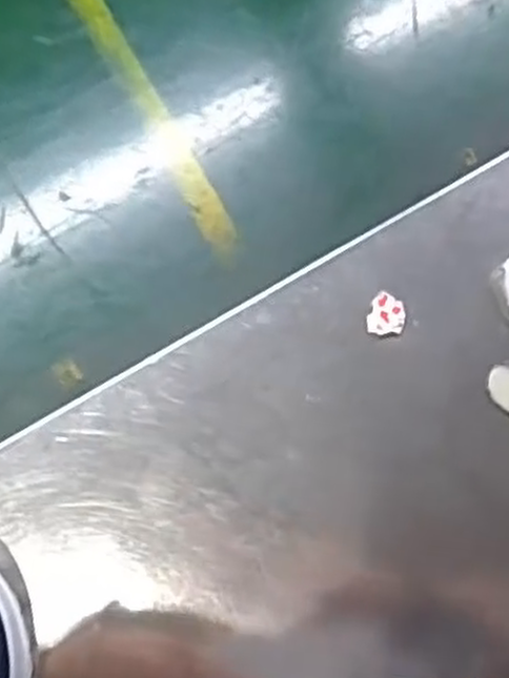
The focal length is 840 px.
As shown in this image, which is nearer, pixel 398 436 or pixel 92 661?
pixel 398 436

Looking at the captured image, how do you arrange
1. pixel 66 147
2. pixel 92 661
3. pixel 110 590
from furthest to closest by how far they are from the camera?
pixel 92 661, pixel 66 147, pixel 110 590

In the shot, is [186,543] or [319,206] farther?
[319,206]

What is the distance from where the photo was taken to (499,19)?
0.548 metres

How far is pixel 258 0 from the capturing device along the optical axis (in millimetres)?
546

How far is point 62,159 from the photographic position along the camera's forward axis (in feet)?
1.734

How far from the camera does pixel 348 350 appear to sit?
487 mm

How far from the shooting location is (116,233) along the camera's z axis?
52.3cm

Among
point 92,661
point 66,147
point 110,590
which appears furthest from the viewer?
point 92,661

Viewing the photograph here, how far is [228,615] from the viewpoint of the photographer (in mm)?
468

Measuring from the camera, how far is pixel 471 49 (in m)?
0.546

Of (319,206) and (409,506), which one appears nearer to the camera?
(409,506)

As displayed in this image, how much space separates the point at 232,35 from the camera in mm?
543

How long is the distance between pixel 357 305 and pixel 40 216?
19.4 cm

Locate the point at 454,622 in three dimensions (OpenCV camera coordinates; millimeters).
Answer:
(118, 167, 467)

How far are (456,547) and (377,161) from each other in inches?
9.49

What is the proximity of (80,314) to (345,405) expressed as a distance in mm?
167

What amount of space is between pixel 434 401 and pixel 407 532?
0.078 metres

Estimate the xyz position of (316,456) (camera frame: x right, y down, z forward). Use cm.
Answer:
(3.6, 6.9, 47.7)

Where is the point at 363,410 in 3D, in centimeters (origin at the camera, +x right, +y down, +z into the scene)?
(6.3, 4.2, 48.2)

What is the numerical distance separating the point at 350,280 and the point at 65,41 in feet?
0.731

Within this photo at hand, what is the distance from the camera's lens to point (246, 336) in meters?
0.486

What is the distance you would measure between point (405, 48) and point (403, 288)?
15.7 centimetres
